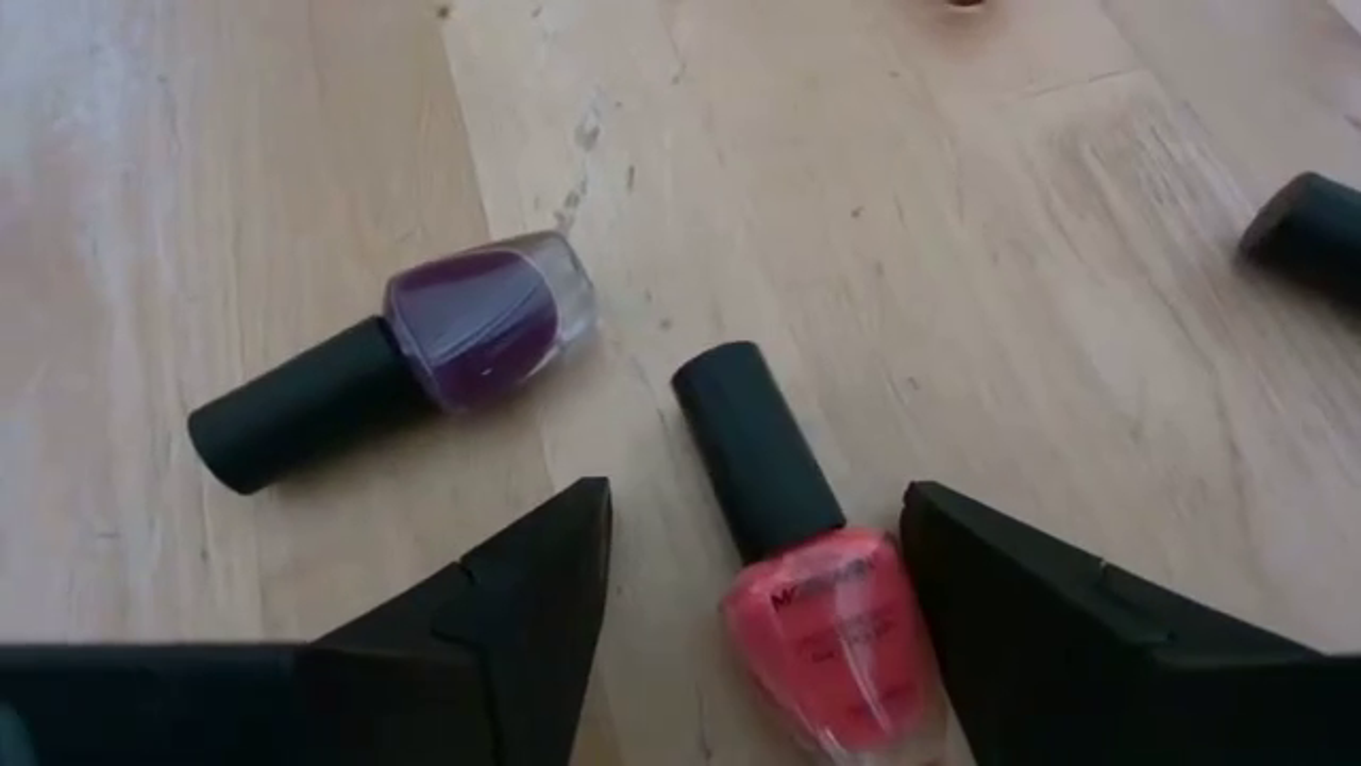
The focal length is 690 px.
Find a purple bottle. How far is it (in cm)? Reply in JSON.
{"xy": [490, 309], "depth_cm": 9.7}
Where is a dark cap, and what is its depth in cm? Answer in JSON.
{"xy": [773, 490], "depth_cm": 8.9}
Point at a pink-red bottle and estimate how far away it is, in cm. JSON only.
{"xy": [819, 603], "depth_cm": 8.2}
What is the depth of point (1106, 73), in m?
0.12
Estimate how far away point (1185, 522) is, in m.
0.10
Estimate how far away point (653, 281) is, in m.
0.11
